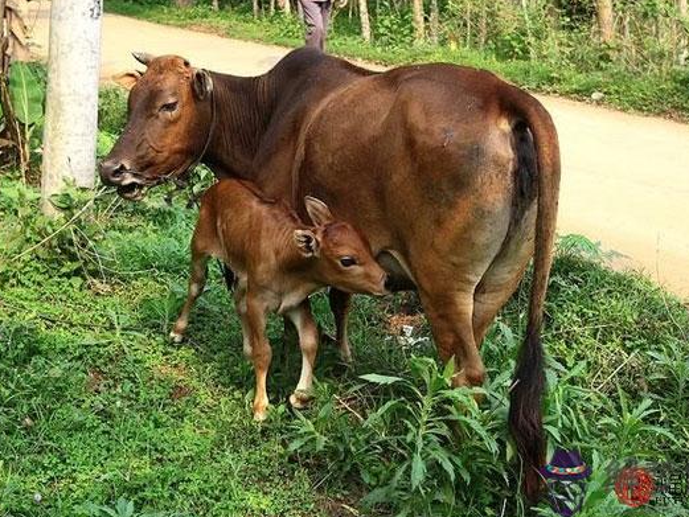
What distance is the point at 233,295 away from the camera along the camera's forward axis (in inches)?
202

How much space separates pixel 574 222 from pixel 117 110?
4385mm

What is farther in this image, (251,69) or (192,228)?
(251,69)

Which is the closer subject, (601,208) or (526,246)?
(526,246)

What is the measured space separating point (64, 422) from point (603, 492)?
231 cm

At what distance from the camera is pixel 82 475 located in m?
4.02

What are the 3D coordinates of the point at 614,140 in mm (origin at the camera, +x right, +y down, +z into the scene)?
(2658, -1160, 9506)

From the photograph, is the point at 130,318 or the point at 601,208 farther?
the point at 601,208

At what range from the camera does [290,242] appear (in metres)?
4.31

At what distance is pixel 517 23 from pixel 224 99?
29.4 ft

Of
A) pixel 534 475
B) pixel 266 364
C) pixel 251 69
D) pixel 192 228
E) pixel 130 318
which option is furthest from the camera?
pixel 251 69

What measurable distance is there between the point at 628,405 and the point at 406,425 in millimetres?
1401

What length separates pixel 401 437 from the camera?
4069 mm

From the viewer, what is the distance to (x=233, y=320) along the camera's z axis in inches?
215

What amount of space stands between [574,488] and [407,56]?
10.2m

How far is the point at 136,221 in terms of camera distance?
6702mm

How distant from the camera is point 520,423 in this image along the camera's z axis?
12.0 ft

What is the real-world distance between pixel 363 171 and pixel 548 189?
87 centimetres

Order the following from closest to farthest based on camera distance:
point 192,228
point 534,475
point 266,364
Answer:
1. point 534,475
2. point 266,364
3. point 192,228

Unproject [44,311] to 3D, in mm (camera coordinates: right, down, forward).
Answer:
(-1644, 290, 5346)

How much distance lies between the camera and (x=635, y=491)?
378 cm

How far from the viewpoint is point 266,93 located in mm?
5026

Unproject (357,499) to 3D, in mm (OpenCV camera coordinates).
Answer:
(56, 1021, 4111)
